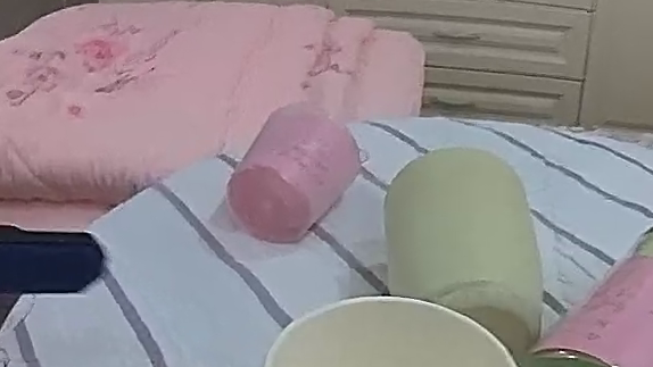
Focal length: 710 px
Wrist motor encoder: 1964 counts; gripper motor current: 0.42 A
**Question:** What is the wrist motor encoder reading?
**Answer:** 1964 counts

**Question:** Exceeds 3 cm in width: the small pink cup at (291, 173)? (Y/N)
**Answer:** Y

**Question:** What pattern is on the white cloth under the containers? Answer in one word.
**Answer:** Stripes

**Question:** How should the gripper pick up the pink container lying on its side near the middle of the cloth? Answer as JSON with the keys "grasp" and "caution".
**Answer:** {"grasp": "Close gently around the middle of its rounded sides", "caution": "It could roll, so line up the jaws before touching it"}

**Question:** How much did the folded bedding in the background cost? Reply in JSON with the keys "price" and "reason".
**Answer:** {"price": null, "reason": "The photo can't show what it cost."}

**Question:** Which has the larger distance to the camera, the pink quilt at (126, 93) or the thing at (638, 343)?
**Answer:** the pink quilt

